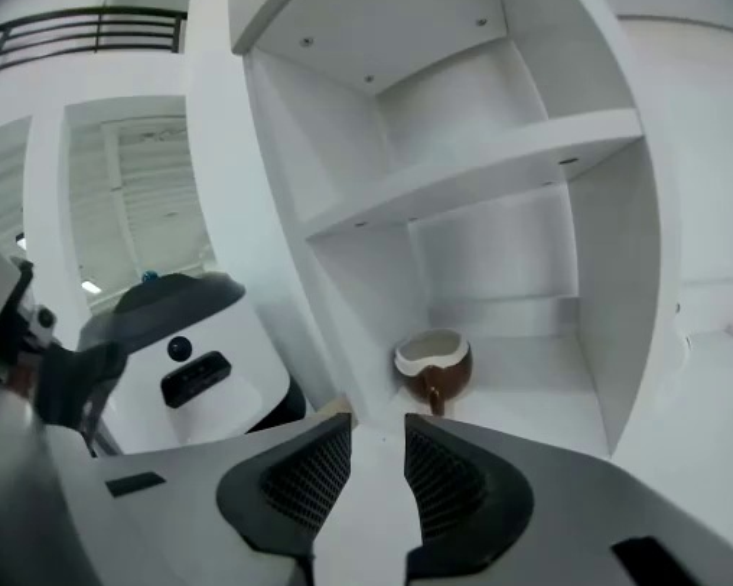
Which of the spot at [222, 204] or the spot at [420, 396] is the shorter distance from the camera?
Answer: That would be the spot at [420, 396].
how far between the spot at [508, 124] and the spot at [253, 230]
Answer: Roughly 827 mm in a straight line.
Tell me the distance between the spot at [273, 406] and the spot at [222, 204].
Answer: Estimated: 902 mm.
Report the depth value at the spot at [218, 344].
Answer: Depth: 467 mm.
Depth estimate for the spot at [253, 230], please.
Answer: Approximately 776 mm.
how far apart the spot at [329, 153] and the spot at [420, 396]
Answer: Roughly 318 mm in a straight line.
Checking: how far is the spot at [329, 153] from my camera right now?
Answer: I'd estimate 245 mm.
